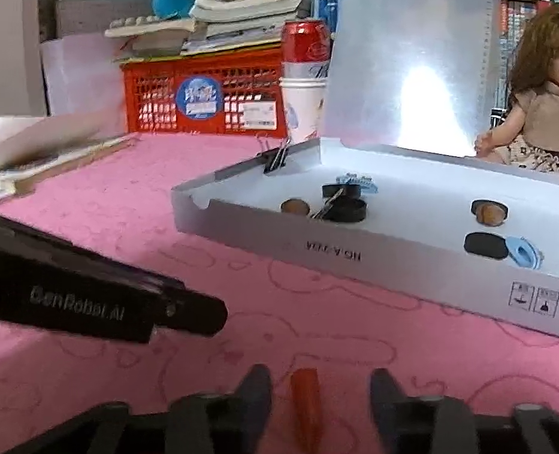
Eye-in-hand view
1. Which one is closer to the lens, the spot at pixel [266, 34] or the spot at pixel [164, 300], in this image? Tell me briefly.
The spot at pixel [164, 300] is nearer the lens.
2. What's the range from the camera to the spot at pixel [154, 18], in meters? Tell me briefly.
I'd estimate 0.746 meters.
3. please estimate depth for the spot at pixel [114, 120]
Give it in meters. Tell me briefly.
Roughly 0.817 meters from the viewpoint.
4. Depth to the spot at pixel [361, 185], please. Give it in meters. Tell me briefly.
It's about 0.407 meters away.
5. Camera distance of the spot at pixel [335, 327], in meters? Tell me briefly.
Maybe 0.226 meters.
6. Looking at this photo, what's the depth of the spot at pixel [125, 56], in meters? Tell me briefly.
Roughly 0.797 meters from the viewpoint.
